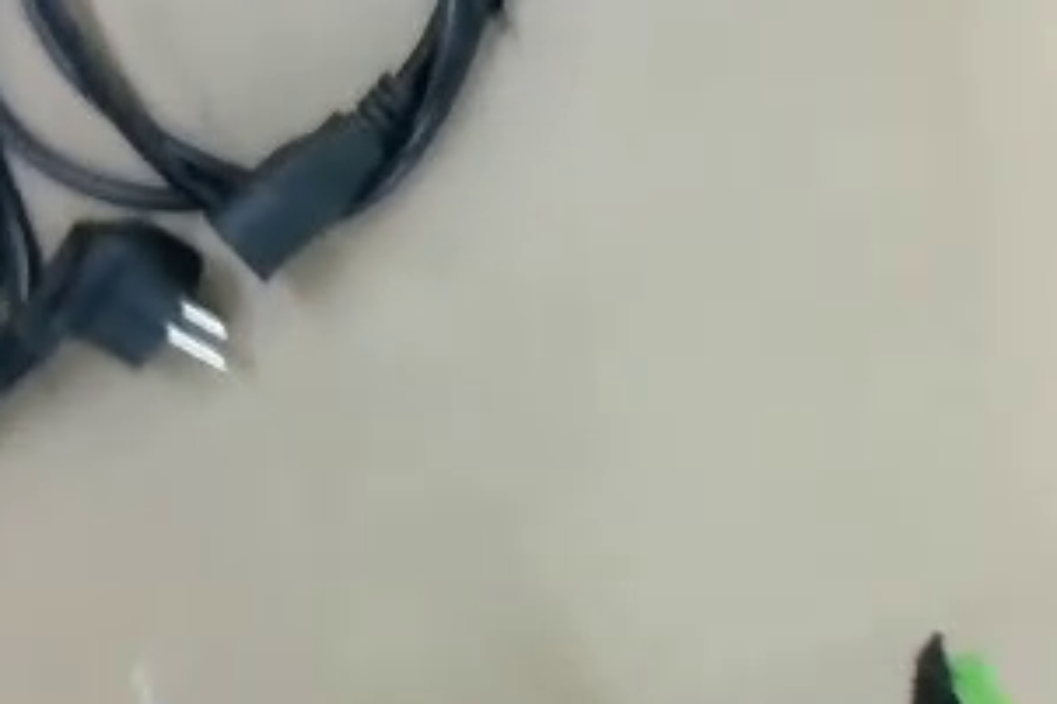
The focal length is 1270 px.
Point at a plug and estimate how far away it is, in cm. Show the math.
Position in the image: (124, 281)
Opposite edges: (44, 290), (194, 296)
Apparent span = √((194 − 44)² + (296 − 290)²) = 150 px
Real span ≈ 4.0 cm
Depth = focal length × real span / apparent span = 1270 × 4.0 / 150 = 33.9 cm
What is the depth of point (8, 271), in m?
0.350
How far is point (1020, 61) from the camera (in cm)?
29.6
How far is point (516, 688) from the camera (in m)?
0.366
